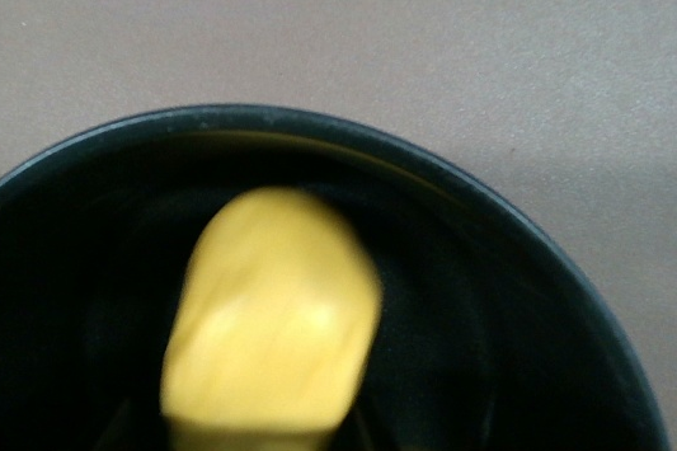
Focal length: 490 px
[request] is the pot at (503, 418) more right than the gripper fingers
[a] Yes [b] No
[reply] a
